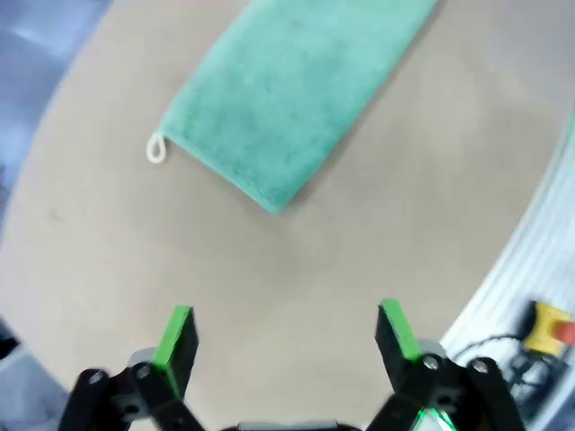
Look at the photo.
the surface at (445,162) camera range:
0.32 m
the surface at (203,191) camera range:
0.34 m
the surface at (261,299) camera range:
0.35 m
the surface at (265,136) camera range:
0.33 m
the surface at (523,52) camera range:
0.29 m
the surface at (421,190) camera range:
0.32 m
